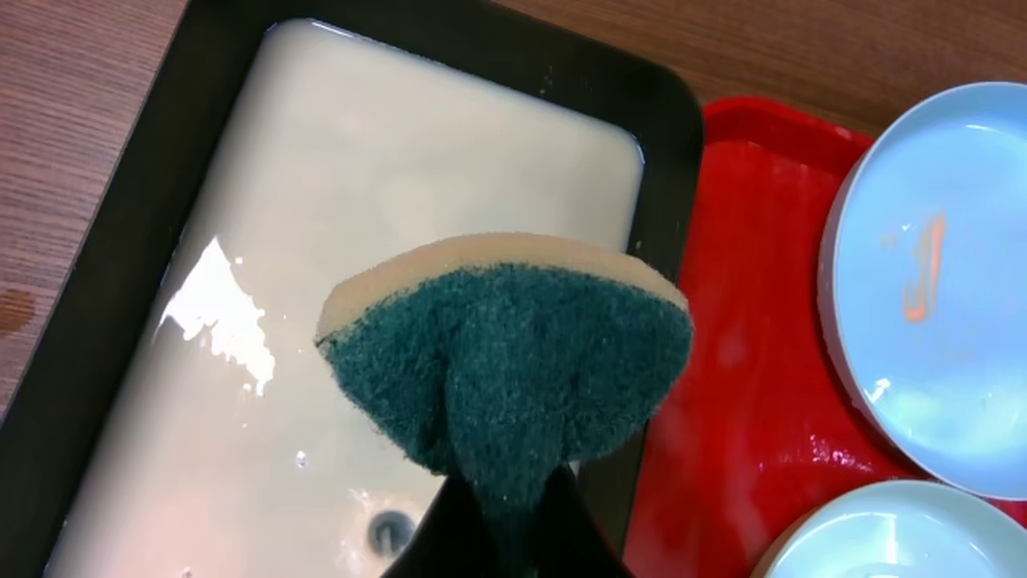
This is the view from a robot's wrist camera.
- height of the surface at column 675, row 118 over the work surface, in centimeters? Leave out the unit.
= 2.8
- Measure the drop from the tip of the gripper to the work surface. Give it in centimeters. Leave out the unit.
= 11.0
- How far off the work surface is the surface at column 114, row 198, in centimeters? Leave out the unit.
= 3.9
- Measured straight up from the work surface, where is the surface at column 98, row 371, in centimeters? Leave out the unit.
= 1.6
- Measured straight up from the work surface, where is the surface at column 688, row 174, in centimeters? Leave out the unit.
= 3.1
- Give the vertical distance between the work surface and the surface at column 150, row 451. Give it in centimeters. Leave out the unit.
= 0.0
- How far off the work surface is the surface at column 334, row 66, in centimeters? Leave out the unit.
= 0.0
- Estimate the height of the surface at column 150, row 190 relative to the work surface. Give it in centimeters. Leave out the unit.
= 2.6
